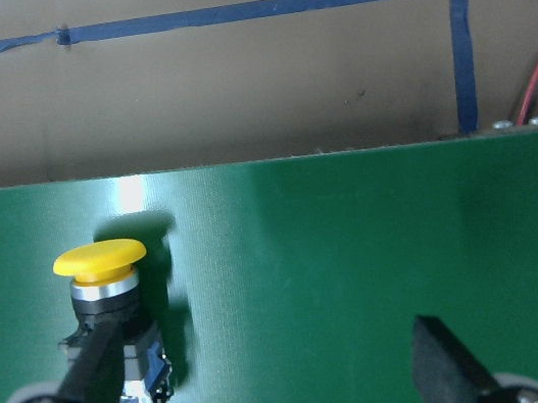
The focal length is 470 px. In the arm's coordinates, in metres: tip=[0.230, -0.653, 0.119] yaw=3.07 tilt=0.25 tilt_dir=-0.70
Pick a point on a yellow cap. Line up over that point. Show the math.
Yellow cap: pixel (101, 259)
Spot straight below the gripper: (280, 295)
Gap right in the picture ≈ -0.075 m
Gap up in the picture ≈ 0.018 m
Picture right, in the arm's axes = (cos(yaw), sin(yaw)) = (cos(3.07), sin(3.07)) = (-0.997, 0.072)
Picture up, in the arm's axes = (-sin(yaw), cos(yaw)) = (-0.072, -0.997)
Move = gap right * picture right + gap up * picture up = -0.075 * (-0.997, 0.072) + 0.018 * (-0.072, -0.997) = (0.073, -0.023) m
Goal = tip + move = (0.230, -0.653) + (0.073, -0.023) = (0.303, -0.676) m
Length of the move = sqrt(0.073^2 + (-0.023)^2) = 0.077 m
Lined up to begin with (within 0.02 m)? 0.077 >= 0.02, so no
